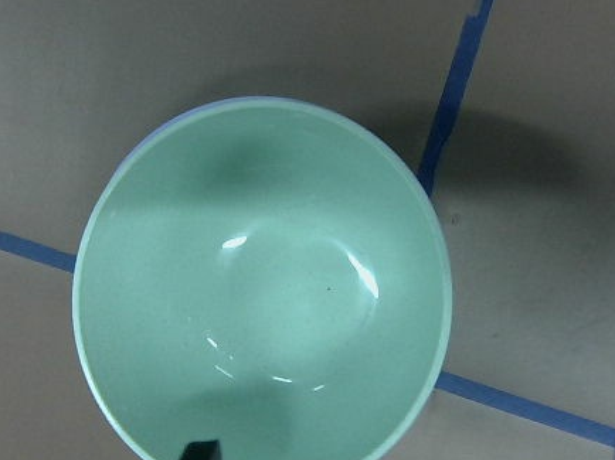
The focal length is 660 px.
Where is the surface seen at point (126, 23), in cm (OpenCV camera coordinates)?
(-9.0, -10.3, 33.5)

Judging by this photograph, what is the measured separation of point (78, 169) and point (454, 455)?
24.7cm

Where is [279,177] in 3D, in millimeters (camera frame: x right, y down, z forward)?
(-13, -26, 321)

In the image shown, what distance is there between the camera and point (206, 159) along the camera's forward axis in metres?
0.296

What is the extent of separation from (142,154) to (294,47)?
0.101 m

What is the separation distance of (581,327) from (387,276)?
10.3 centimetres

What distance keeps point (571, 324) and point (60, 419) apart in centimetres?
27.8

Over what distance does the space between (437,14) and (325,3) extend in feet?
0.179

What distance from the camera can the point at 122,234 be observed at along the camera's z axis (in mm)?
287

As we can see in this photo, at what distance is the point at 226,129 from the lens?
27.5 cm

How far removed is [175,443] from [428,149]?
17.6 cm

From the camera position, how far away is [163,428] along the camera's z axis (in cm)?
28.3

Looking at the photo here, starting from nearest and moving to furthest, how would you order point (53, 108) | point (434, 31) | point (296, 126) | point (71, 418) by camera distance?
point (296, 126) → point (434, 31) → point (53, 108) → point (71, 418)

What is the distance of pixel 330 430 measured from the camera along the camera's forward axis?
28.5 cm

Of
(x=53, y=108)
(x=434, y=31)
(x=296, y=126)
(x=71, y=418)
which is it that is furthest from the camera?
(x=71, y=418)

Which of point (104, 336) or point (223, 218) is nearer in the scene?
point (104, 336)

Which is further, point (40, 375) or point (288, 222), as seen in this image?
point (40, 375)

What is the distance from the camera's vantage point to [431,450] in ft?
1.129

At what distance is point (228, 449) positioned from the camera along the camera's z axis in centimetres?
28.3

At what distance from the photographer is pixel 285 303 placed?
33.7cm

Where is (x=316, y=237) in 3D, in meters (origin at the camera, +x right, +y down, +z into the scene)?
(0.005, 0.004, 0.330)

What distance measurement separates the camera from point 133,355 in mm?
293

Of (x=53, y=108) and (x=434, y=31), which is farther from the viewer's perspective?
(x=53, y=108)
